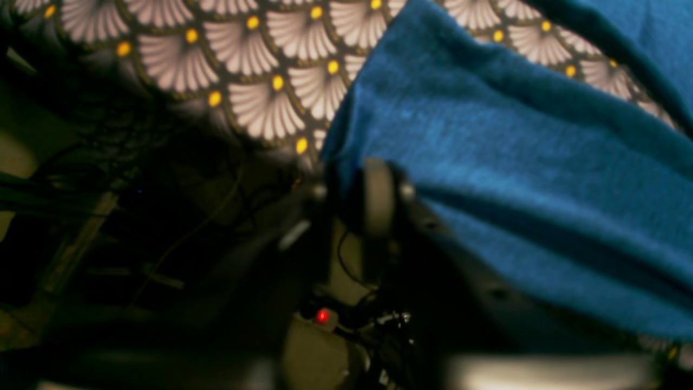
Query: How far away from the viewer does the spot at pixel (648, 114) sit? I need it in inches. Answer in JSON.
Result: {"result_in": 5.1}
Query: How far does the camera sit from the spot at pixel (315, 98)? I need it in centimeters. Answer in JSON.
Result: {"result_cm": 12.5}
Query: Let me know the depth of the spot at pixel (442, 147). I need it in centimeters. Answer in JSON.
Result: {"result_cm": 12.3}
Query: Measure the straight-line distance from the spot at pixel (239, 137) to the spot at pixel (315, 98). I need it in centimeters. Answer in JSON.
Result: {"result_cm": 3.5}
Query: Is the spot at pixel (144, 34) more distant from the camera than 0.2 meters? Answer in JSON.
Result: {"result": false}
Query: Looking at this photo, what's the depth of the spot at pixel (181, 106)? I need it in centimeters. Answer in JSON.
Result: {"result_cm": 11.7}
